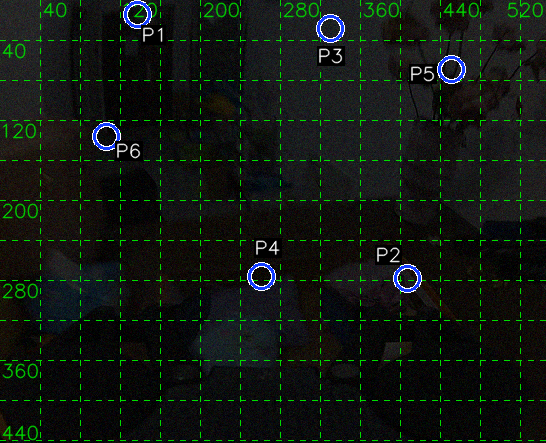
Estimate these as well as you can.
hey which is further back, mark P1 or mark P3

mark P1

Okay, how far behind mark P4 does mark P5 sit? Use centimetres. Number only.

22.2

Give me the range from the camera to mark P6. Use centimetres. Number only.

371.8

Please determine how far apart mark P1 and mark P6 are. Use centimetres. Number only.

208.1

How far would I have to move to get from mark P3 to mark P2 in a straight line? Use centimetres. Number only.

132.4

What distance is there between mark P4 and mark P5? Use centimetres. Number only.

77.2

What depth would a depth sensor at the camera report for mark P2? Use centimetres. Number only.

35.8

